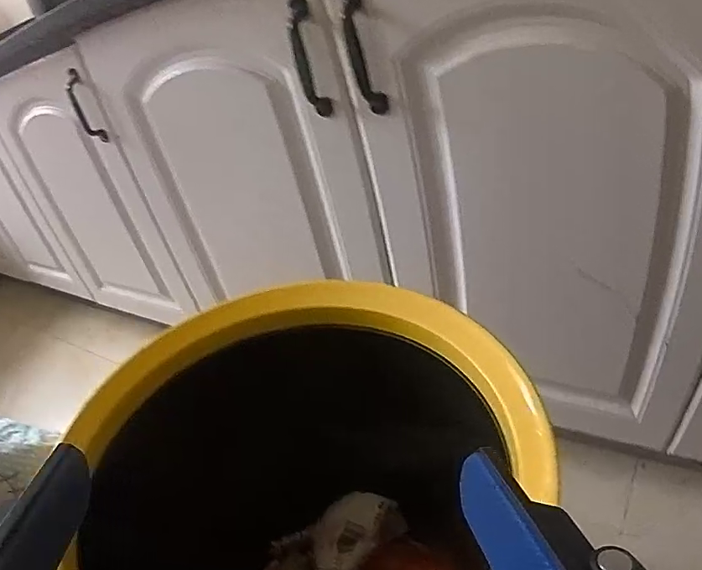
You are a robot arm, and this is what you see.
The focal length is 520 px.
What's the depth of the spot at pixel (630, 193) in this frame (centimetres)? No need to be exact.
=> 41 centimetres
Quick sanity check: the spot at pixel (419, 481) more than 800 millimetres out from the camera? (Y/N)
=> N
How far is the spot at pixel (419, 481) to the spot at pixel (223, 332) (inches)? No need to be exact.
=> 7 inches
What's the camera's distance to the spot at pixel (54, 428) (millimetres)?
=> 974 millimetres
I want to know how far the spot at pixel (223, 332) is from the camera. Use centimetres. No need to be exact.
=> 32 centimetres
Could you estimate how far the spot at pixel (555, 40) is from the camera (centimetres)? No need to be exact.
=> 36 centimetres
